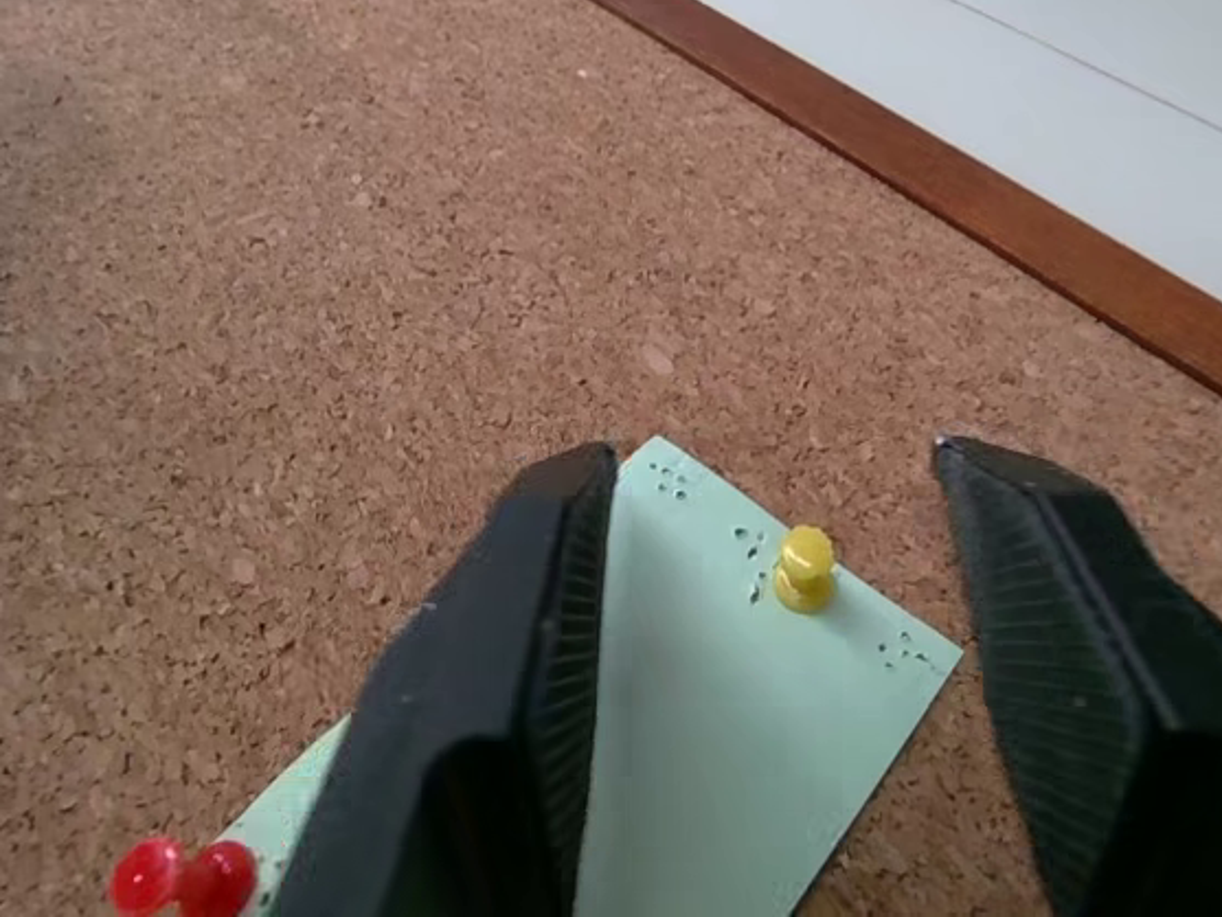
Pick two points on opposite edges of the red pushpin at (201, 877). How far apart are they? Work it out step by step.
Real size ≈ 1.4 cm
Opposite edges: (112, 877), (255, 877)
Size in pixels = 255 − 112 = 143 px
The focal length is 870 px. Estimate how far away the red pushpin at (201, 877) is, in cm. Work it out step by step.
Distance = focal length × real size ÷ size in pixels = 870 × 1.4 ÷ 143 = 8.5 cm
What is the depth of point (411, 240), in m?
0.15
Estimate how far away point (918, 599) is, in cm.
10.9
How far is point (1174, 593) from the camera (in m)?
0.07
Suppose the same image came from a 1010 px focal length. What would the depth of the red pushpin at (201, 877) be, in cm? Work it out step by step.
Distance = focal length × real size ÷ size in pixels = 1010 × 1.4 ÷ 143 = 9.9 cm
